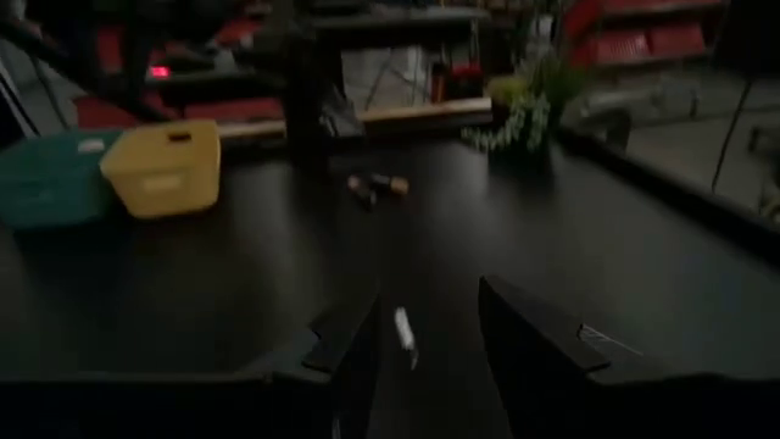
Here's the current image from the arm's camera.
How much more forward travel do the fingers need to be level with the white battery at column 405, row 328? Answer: 12.2 cm more.
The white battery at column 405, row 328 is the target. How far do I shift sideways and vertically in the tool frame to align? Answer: Shift 0.3 cm to the left and 10.1 cm down.
